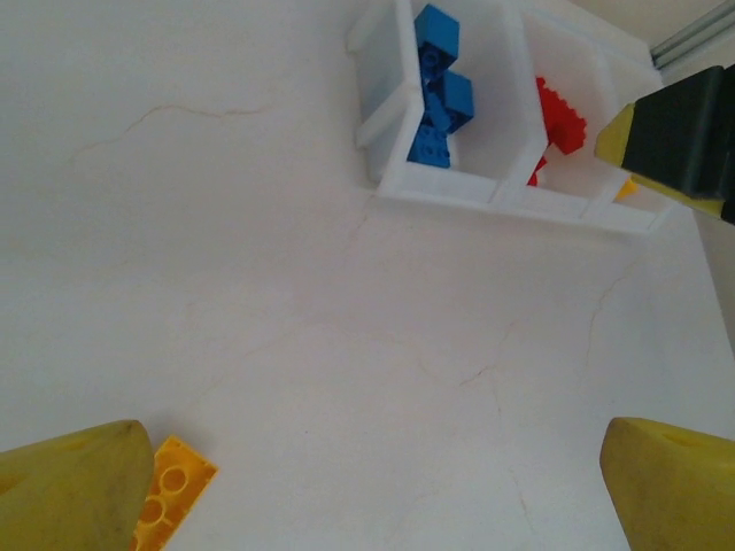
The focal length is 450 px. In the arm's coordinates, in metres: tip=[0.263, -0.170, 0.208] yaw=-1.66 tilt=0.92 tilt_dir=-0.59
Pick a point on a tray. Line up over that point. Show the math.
Tray: at (459, 189)
Where the gripper would land: (192, 435)
Gap right in the picture ≈ 0.170 m
Gap up in the picture ≈ 0.177 m
Picture right, in the arm's axes = (cos(yaw), sin(yaw)) = (cos(-1.66), sin(-1.66)) = (-0.089, -0.996)
Picture up, in the arm's axes = (-sin(yaw), cos(yaw)) = (0.996, -0.089)
Move = gap right × picture right + gap up × picture up = 0.170 × (-0.089, -0.996) + 0.177 × (0.996, -0.089) = (0.161, -0.185) m
Goal = tip + move = (0.263, -0.170) + (0.161, -0.185) = (0.424, -0.355) m
Distance to move = √(0.161² + (-0.185)²) = 0.245 m
Lined up already (within 0.02 m)? 0.245 ≥ 0.02, so no
